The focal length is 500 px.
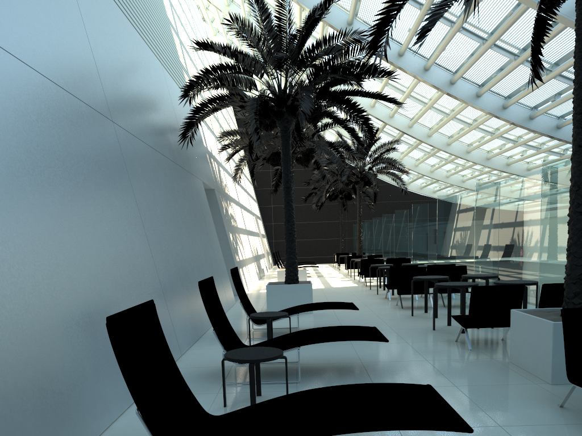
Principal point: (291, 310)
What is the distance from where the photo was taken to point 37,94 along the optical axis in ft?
14.9

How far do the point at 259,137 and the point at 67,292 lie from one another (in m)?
5.91

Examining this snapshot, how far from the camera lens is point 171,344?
6658 millimetres

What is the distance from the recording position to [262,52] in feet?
35.0

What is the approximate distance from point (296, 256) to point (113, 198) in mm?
5774

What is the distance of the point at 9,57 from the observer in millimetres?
4200

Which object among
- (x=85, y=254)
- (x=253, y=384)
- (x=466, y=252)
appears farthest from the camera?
(x=466, y=252)

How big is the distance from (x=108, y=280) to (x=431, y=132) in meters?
19.9

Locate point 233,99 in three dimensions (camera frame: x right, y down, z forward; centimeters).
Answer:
(-121, -442, 1037)

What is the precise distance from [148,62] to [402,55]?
9.60 meters

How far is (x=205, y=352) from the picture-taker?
7.19 m

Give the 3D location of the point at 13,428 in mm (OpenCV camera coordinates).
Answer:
(-1700, 730, 3040)

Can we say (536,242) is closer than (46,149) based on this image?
No

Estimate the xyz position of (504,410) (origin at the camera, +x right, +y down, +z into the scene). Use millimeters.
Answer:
(1879, 882, 4363)

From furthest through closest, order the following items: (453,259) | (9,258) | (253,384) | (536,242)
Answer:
(453,259) > (536,242) > (253,384) > (9,258)

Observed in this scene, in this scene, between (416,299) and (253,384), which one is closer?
(253,384)

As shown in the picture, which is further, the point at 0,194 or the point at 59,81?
the point at 59,81

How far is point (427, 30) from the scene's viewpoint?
23.2 feet

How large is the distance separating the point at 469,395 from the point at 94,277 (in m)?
3.79

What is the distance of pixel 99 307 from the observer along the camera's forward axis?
4.69 m

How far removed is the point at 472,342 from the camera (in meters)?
7.21

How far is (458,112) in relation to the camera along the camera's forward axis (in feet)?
59.7

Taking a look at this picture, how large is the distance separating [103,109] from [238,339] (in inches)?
134
